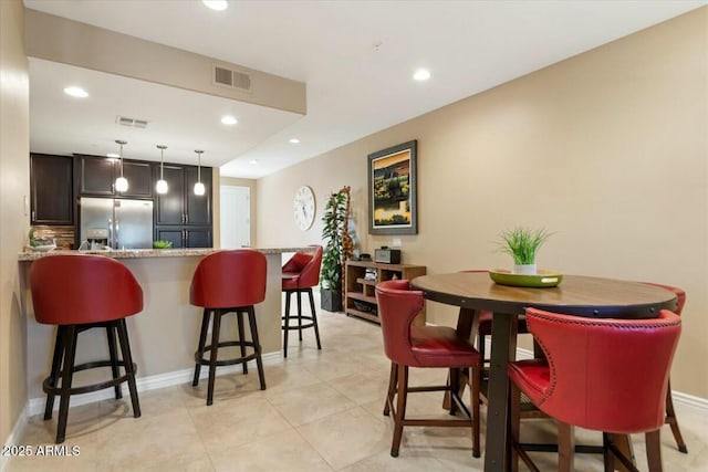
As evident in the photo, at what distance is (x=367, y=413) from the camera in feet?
7.42

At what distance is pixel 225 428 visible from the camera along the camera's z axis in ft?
6.89

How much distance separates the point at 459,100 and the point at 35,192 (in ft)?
18.5

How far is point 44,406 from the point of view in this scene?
2244 millimetres

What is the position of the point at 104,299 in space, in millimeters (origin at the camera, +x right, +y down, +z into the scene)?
(-1435, 363, 2039)

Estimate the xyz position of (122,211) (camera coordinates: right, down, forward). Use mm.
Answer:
(-3394, -356, 5191)

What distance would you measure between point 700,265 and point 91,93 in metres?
4.59

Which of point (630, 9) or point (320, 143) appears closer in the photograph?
point (630, 9)

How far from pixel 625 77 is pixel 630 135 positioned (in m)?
0.43

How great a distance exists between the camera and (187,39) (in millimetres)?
2611

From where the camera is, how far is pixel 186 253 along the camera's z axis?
2.59 meters

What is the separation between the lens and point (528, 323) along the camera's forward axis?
1.31 m

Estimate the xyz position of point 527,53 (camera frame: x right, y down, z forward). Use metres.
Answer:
(1.39, -1.47, 2.86)

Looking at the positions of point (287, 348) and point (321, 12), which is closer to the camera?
point (321, 12)

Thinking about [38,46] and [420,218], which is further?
[420,218]

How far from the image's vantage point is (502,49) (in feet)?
9.16

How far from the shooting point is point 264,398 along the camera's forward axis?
2484 millimetres

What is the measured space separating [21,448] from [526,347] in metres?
3.65

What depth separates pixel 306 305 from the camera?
5988 mm

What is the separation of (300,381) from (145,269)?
1440 mm

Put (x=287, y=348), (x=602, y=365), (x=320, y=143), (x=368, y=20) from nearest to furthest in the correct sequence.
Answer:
(x=602, y=365) → (x=368, y=20) → (x=287, y=348) → (x=320, y=143)

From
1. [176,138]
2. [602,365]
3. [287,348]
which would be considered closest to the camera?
[602,365]

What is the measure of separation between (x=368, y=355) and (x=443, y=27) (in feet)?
9.23
